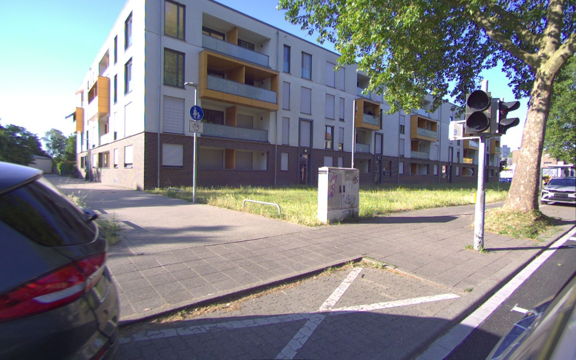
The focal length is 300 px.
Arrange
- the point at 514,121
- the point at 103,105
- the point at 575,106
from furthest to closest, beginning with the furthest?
the point at 575,106 > the point at 103,105 > the point at 514,121

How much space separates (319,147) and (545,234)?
2092 centimetres

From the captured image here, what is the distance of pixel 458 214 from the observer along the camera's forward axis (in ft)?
31.9

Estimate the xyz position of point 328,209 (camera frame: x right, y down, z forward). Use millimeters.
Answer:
(1165, 840, 7850)

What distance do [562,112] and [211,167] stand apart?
45690 millimetres

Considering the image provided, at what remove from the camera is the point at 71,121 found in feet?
134

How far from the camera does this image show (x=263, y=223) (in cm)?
743

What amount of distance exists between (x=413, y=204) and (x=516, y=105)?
659cm

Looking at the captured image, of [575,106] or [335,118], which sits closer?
[335,118]

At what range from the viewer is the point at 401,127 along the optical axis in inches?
1469

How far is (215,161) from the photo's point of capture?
75.8 ft

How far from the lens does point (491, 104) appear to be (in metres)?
5.64

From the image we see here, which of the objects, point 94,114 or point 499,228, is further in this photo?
point 94,114

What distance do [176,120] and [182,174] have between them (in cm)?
338

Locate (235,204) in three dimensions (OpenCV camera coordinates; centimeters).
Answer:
(-174, 95, 1072)

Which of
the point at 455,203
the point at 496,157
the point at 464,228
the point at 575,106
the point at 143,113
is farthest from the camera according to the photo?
the point at 496,157

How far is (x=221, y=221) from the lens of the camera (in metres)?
7.55

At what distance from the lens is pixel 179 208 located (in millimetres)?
9988

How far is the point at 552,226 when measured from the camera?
349 inches

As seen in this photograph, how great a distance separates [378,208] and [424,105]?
709cm

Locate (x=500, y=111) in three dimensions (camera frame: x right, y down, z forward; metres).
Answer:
(4.03, -1.17, 5.55)

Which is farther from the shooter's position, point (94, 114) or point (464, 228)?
point (94, 114)

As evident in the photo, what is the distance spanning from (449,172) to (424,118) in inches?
475
